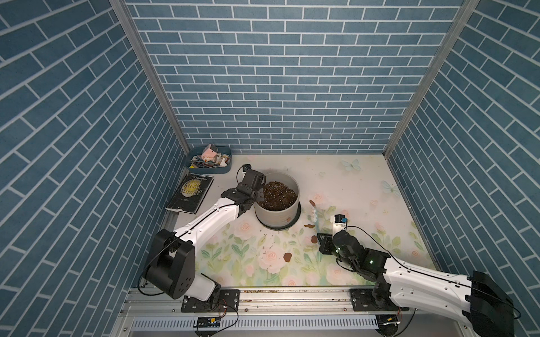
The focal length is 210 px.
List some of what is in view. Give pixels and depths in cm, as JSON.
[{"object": "teal tray with clutter", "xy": [209, 159], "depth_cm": 112.9}, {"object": "black book gold cover", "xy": [187, 198], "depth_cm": 101.2}]
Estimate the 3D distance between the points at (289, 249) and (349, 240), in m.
0.33
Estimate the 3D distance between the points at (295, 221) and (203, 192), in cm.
47.9
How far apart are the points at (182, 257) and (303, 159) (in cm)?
89.9
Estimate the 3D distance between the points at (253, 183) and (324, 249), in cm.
33.8
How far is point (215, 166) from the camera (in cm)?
111.6
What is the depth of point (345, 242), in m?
0.61
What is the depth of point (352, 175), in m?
1.16
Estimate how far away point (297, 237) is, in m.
0.91
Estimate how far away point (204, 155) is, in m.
1.13
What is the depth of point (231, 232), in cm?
92.2
